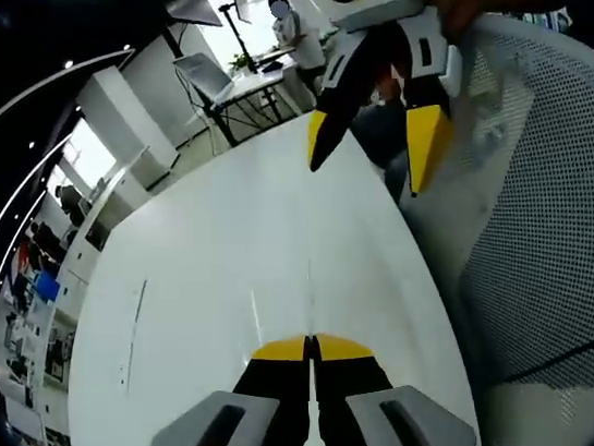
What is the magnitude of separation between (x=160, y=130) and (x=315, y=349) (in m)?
4.987

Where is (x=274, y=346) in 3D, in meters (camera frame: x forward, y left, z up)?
(0.092, 0.011, -0.054)

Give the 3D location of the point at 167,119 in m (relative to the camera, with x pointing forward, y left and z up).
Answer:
(3.955, 2.746, 2.180)

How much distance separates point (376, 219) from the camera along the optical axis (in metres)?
0.316

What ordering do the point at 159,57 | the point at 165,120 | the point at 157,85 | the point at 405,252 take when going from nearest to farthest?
the point at 405,252 → the point at 159,57 → the point at 157,85 → the point at 165,120

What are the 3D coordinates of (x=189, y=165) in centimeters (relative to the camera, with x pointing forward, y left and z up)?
(341.9, 177.5, 94.9)

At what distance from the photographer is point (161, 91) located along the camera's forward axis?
353.4 centimetres

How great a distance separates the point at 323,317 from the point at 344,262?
0.079m

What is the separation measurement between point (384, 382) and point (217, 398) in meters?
0.055

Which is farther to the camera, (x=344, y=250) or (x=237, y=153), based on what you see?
(x=237, y=153)

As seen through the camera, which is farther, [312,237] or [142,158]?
[142,158]

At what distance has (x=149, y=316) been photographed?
393 mm

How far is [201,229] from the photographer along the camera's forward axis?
502 millimetres

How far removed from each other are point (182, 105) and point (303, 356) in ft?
16.660

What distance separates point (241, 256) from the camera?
0.387m

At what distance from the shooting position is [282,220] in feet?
1.309

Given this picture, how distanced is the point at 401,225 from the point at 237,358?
0.949 feet

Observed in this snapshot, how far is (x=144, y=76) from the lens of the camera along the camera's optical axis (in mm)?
3224

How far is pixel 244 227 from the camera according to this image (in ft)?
1.420

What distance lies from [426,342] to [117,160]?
5004 mm

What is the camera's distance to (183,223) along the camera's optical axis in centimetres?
56.4

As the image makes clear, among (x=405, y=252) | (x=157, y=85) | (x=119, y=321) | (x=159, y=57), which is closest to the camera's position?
(x=405, y=252)

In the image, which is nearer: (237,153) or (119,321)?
(119,321)
